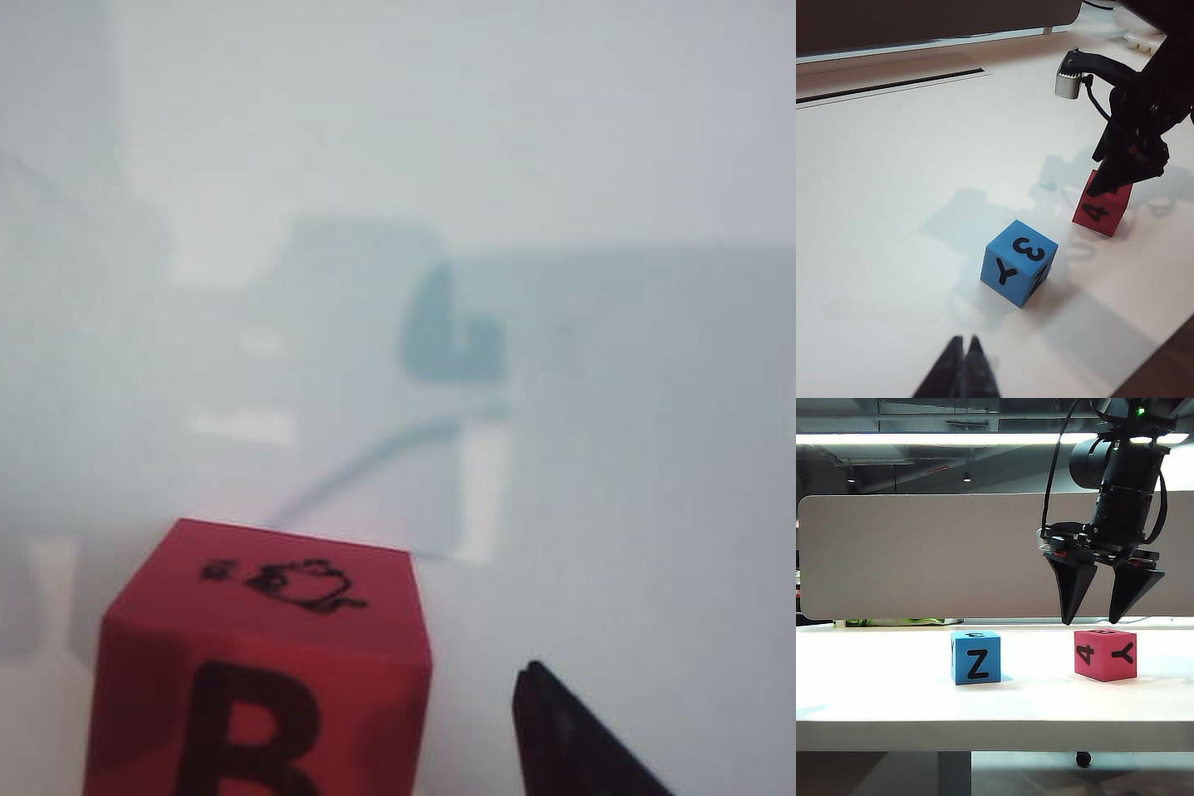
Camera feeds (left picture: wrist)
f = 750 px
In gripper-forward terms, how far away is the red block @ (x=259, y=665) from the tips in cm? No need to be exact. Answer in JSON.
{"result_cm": 1}
